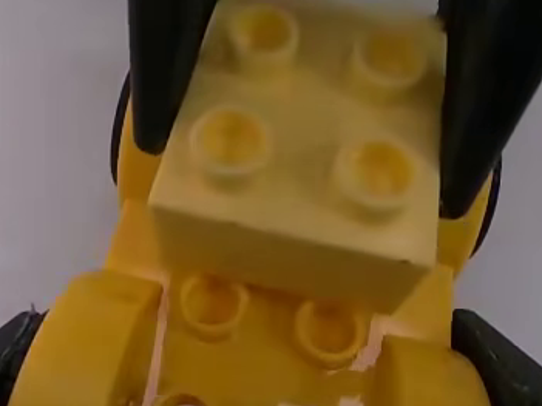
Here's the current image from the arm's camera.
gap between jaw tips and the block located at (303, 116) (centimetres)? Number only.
4.1

